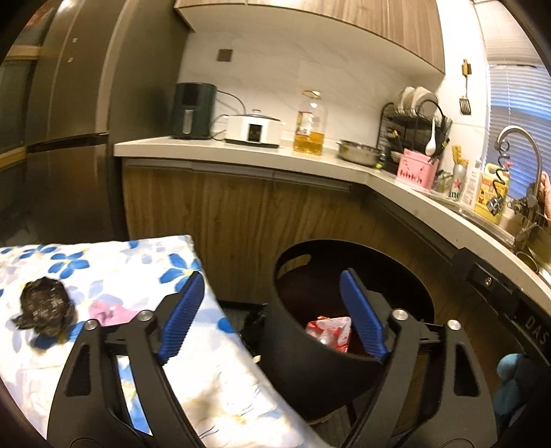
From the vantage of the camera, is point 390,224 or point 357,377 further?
point 390,224

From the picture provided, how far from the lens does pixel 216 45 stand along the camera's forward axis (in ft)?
3.013

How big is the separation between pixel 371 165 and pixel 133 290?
113.9 centimetres

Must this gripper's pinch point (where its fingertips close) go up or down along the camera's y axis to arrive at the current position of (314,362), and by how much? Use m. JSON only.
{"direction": "down", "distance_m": 0.096}

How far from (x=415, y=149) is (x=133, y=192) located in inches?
53.08

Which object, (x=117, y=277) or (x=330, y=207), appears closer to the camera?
(x=117, y=277)

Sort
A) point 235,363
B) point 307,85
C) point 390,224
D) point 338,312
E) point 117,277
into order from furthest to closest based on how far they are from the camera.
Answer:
1. point 307,85
2. point 390,224
3. point 338,312
4. point 117,277
5. point 235,363

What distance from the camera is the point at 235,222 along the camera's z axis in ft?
2.542

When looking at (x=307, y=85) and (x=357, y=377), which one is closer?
(x=357, y=377)

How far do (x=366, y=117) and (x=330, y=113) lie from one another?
0.823 feet

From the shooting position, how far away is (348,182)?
739 millimetres

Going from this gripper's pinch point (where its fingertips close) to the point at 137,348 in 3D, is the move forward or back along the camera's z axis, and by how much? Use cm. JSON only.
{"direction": "back", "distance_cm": 8.0}

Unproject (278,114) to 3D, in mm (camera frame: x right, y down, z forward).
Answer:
(28, -610, 1117)

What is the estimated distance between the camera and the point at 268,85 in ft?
3.444

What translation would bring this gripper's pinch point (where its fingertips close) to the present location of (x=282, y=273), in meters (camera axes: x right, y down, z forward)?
(0.015, 0.046, 0.177)

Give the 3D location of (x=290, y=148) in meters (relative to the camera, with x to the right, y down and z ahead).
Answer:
(0.091, -0.368, 1.043)

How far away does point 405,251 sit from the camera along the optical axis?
483 mm

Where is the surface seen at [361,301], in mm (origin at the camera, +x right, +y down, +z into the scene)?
(40, 37, 84)

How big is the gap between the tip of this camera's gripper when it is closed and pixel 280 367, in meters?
0.154

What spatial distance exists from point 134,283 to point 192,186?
0.502 meters

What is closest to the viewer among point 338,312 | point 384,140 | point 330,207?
point 338,312

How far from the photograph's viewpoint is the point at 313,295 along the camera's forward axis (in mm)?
358

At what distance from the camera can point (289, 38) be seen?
924 mm

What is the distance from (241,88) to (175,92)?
1.276 ft

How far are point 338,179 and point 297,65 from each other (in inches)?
32.66

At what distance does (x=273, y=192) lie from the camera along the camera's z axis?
74.0 centimetres

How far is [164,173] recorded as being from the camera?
686 mm
